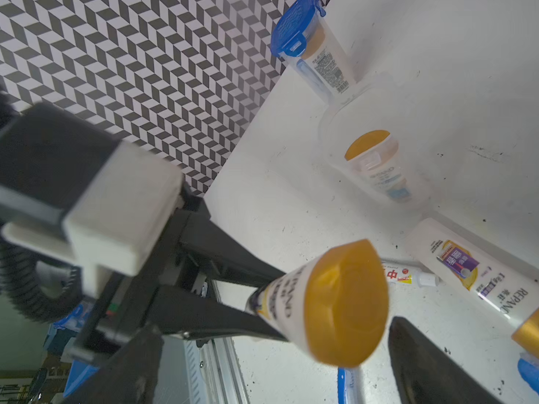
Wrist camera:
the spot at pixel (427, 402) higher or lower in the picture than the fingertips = lower
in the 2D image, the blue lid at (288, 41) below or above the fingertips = above
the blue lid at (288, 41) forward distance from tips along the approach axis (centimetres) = 34.4
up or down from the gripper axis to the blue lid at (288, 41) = up
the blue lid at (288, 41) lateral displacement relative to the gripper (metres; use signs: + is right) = +0.037
